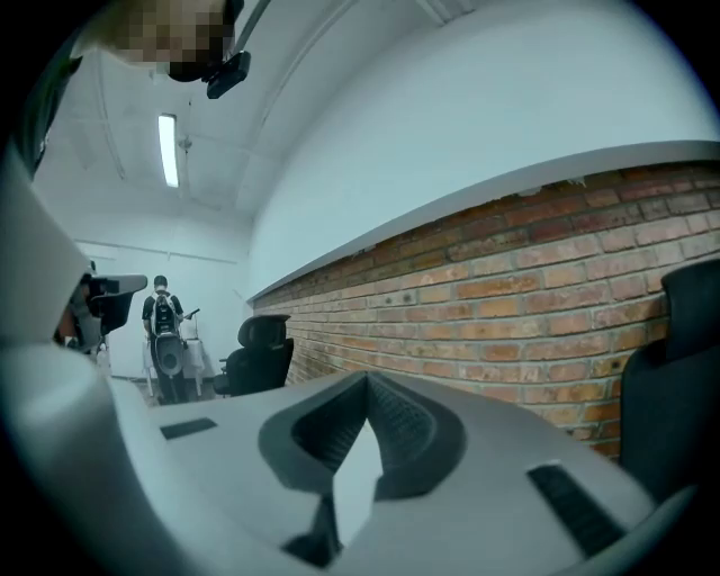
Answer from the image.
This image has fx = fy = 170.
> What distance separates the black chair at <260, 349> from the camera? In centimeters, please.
72.4 cm
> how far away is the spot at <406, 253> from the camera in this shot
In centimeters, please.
61.8 cm
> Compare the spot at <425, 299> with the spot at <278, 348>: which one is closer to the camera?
the spot at <425, 299>
